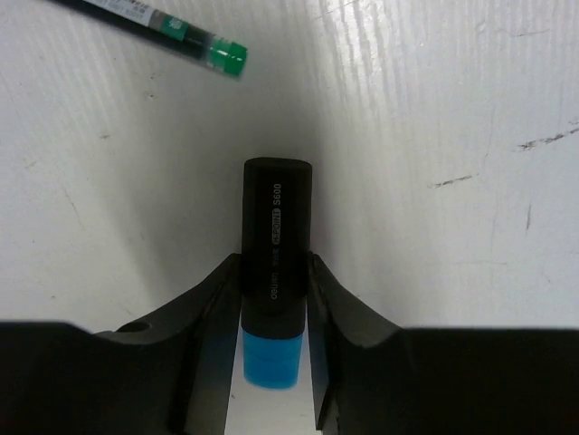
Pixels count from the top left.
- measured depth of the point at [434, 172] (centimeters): 13.3
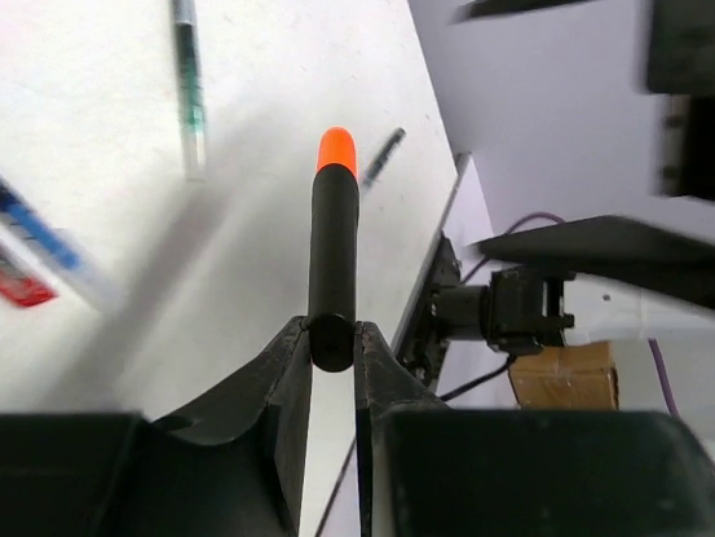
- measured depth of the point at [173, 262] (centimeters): 26.8
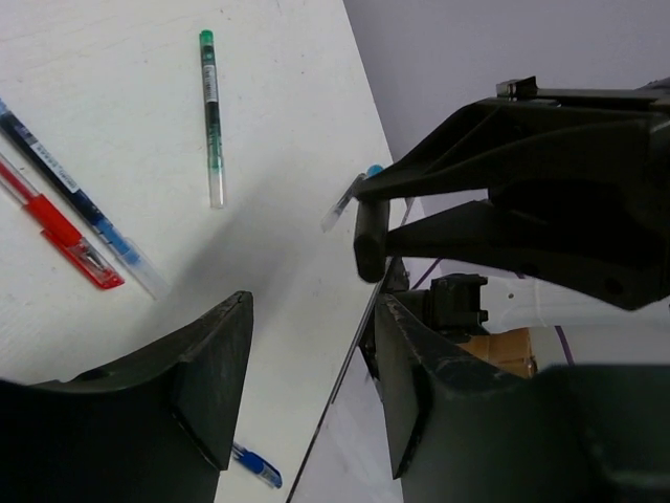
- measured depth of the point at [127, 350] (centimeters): 25.3
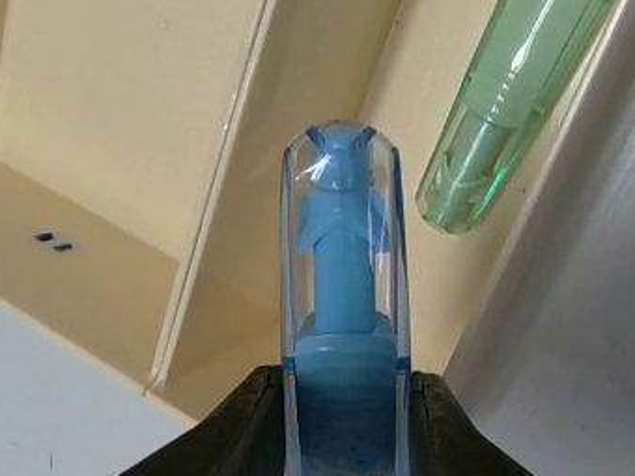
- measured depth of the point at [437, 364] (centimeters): 24.2
